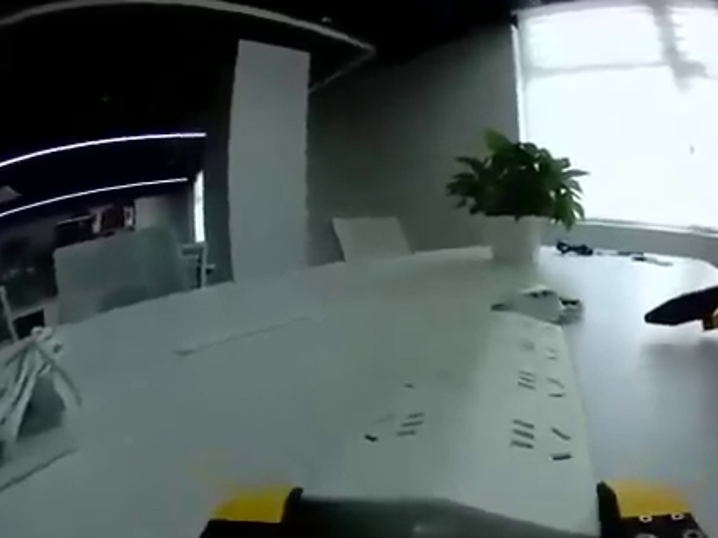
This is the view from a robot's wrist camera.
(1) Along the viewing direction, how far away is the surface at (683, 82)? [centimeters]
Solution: approx. 133 cm
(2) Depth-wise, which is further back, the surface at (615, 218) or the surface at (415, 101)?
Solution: the surface at (415, 101)
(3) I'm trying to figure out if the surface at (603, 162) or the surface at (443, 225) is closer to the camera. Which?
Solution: the surface at (603, 162)
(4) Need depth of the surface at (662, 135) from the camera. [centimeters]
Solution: approx. 152 cm
